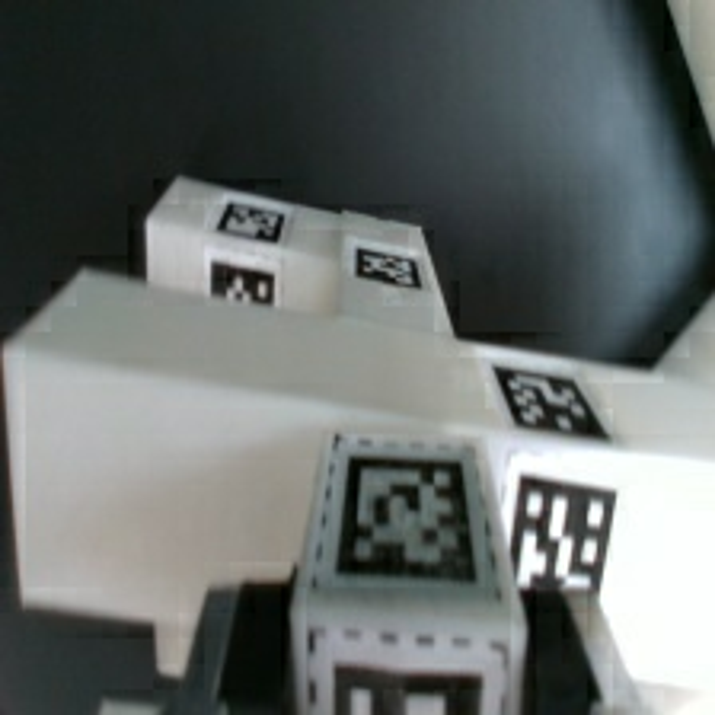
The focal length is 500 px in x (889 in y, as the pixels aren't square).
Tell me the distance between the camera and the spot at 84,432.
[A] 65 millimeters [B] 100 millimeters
B
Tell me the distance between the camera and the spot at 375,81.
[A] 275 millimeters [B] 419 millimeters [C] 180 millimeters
C
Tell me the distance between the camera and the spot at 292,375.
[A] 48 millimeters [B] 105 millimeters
B
